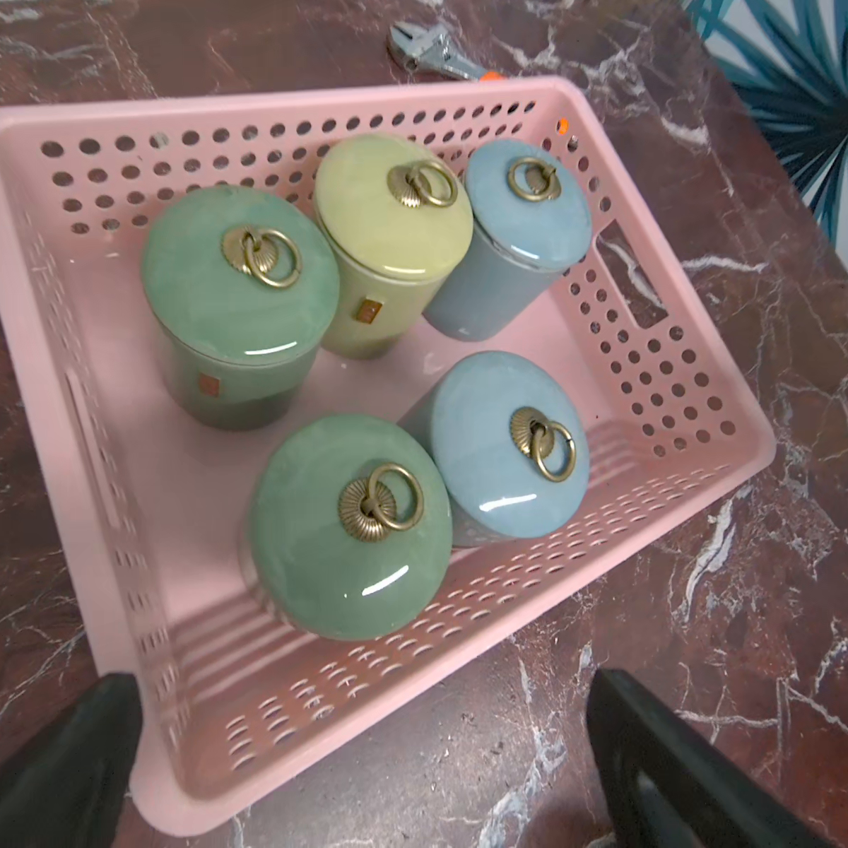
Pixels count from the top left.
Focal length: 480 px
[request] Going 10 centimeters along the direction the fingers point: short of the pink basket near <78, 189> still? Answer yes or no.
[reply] Yes.
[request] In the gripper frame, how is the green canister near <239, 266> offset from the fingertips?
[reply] Left: 48 millimeters; up: 55 millimeters; forward: 127 millimeters.
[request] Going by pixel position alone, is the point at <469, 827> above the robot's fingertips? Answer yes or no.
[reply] No.
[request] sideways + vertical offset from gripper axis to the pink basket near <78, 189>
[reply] Left: 135 millimeters; up: 78 millimeters.
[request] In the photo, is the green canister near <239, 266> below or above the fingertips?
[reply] Above.
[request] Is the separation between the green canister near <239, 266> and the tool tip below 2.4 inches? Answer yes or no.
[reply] No.
